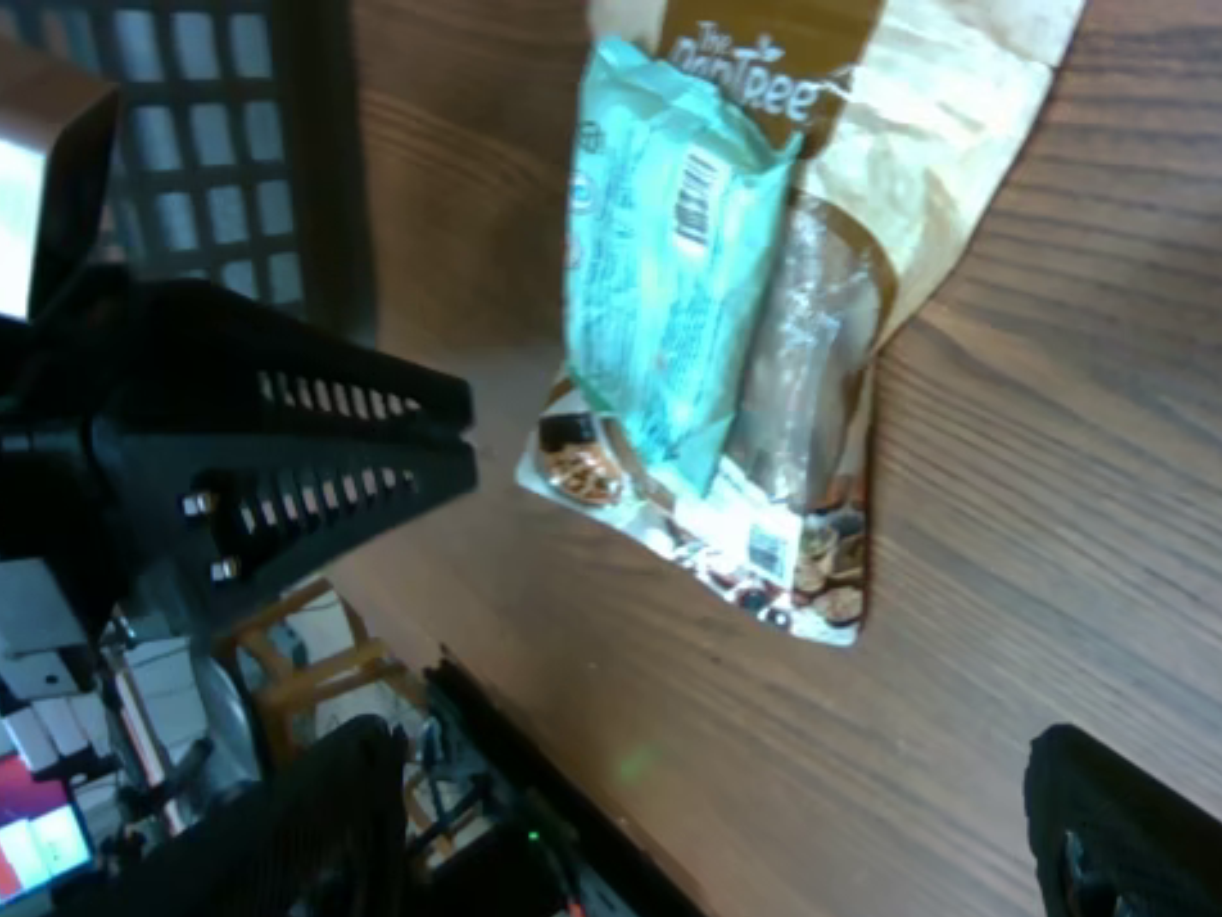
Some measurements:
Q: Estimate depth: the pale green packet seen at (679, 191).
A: approx. 0.232 m
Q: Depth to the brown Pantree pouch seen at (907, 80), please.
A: approx. 0.211 m
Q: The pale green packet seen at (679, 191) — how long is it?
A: approx. 0.117 m
